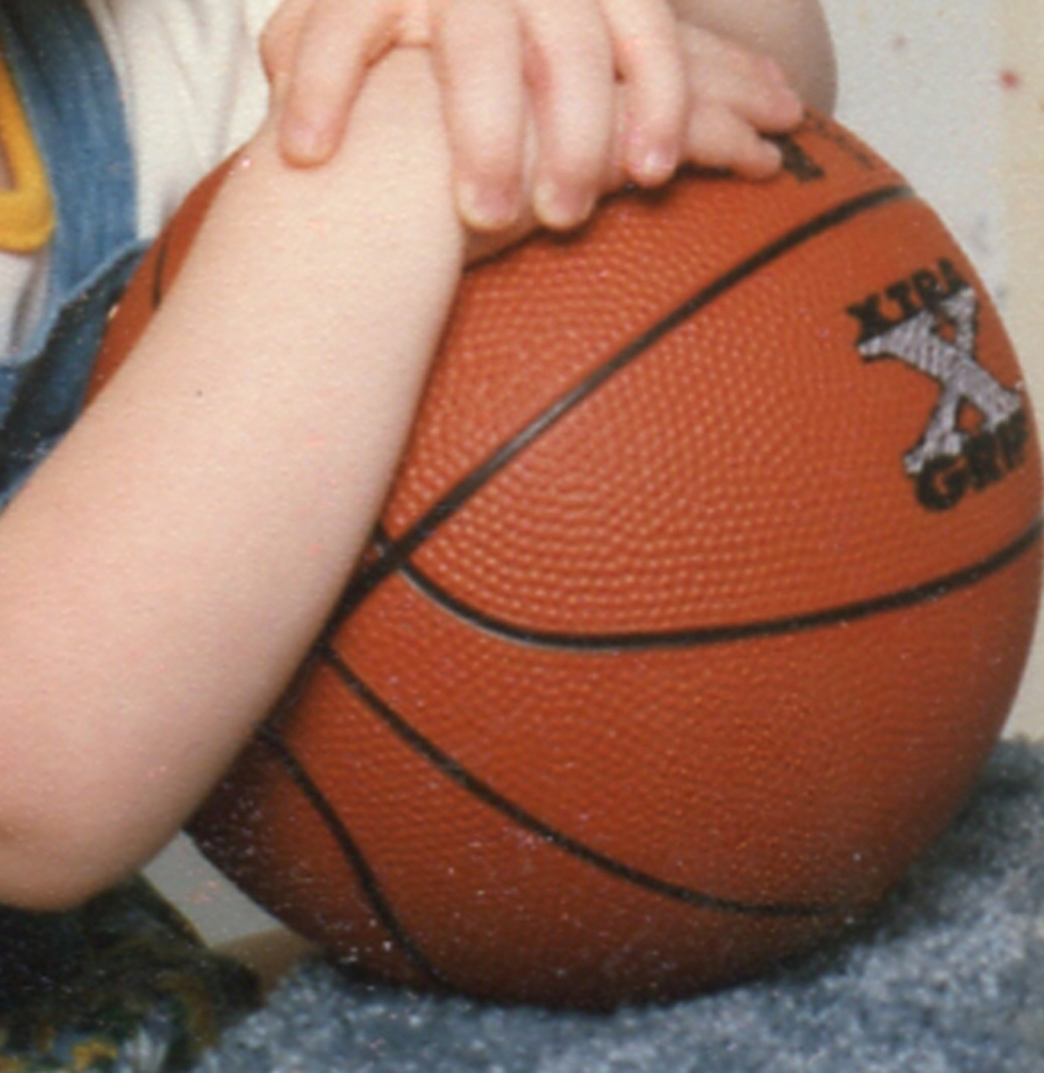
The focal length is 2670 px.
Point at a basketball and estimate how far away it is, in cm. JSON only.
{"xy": [661, 599], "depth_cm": 62.9}
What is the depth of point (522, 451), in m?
0.628
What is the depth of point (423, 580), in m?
0.633
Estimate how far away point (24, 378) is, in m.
0.778
